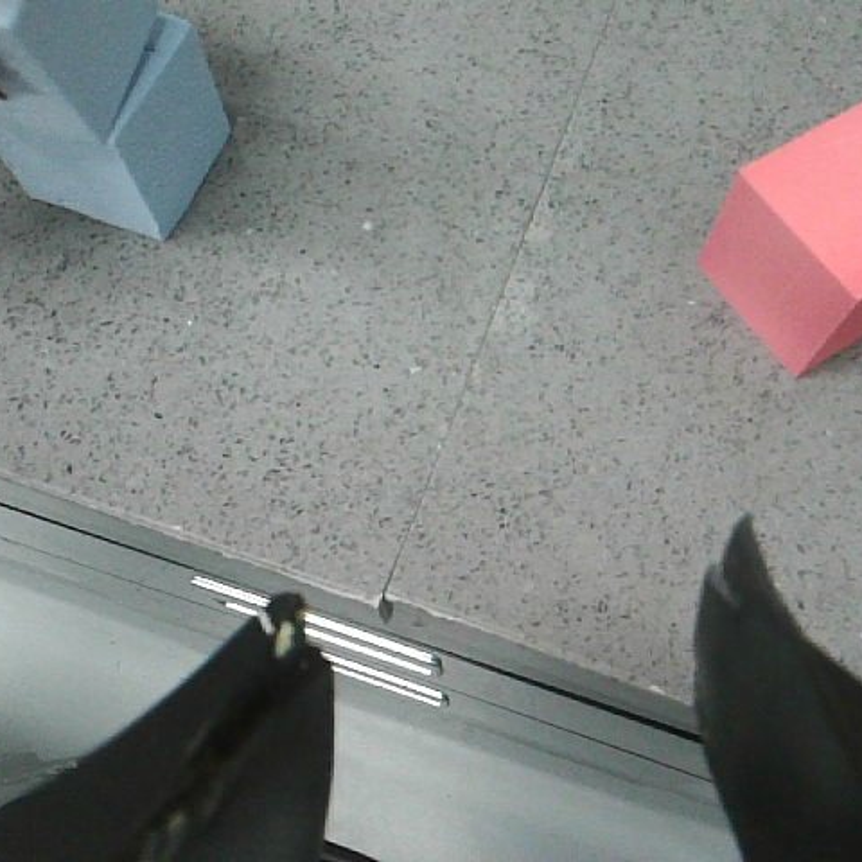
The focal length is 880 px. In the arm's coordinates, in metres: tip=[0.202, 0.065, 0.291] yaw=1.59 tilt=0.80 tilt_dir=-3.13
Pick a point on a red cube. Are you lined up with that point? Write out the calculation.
Red cube: pixel (841, 225)
Spot straight below the gripper: (504, 808)
Gap right in the image ≈ 0.114 m
Gap up in the image ≈ 0.159 m
Image right, in the arm's axes = (cos(yaw), sin(yaw)) = (cos(1.59), sin(1.59)) = (-0.019, 1.000)
Image up, in the arm's axes = (-sin(yaw), cos(yaw)) = (-1.000, -0.019)
Move = gap right × image right + gap up × image up = 0.114 × (-0.019, 1.000) + 0.159 × (-1.000, -0.019) = (-0.161, 0.111) m
Goal = tip + move = (0.202, 0.065) + (-0.161, 0.111) = (0.041, 0.176) m
Length of the move = √((-0.161)² + 0.111²) = 0.196 m
Lined up (within 0.02 m)? 0.196 ≥ 0.02, so no
